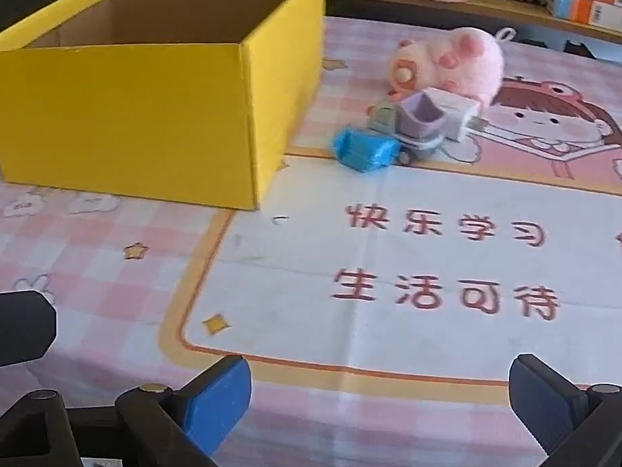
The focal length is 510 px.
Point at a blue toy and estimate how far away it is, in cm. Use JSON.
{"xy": [366, 150], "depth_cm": 36.6}
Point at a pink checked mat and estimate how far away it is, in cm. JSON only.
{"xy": [464, 435], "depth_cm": 22.6}
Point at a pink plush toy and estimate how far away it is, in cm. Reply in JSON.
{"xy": [451, 65], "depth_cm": 43.5}
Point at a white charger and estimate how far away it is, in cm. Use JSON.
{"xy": [458, 112], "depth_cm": 41.1}
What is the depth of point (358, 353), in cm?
25.8
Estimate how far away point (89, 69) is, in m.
0.27
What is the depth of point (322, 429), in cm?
22.9
